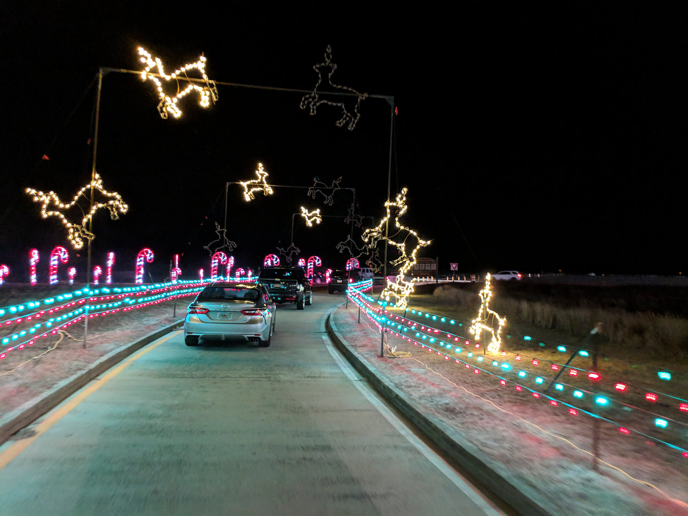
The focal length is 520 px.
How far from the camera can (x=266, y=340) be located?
12.5 m

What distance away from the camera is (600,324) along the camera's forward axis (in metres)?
7.12

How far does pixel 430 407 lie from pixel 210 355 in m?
6.03

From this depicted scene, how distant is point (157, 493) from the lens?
420cm

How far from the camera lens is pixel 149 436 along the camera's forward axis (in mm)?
5672

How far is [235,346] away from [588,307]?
17.3 meters

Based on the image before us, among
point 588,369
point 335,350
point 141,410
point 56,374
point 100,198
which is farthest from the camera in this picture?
point 100,198

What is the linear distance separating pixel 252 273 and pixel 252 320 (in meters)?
38.7

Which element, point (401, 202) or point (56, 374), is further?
point (401, 202)

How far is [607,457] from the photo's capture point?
16.6ft

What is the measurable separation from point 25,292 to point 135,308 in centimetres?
941

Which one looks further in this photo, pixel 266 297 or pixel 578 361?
pixel 266 297

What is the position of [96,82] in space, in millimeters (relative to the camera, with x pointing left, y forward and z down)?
(5305, 11109, -3759)

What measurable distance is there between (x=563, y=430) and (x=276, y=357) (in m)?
6.58

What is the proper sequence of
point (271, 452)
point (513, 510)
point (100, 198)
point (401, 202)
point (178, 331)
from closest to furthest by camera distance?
point (513, 510) < point (271, 452) < point (178, 331) < point (401, 202) < point (100, 198)

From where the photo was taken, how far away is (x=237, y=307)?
468 inches

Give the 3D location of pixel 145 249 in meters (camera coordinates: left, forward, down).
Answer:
(13.09, 34.19, -0.57)

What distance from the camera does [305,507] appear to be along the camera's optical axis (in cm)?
404

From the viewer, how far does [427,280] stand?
6744cm

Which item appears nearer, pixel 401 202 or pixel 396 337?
pixel 396 337

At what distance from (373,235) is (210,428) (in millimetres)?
19475

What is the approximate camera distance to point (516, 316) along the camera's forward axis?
2014cm

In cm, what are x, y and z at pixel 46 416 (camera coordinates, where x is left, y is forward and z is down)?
(366, 638, 195)
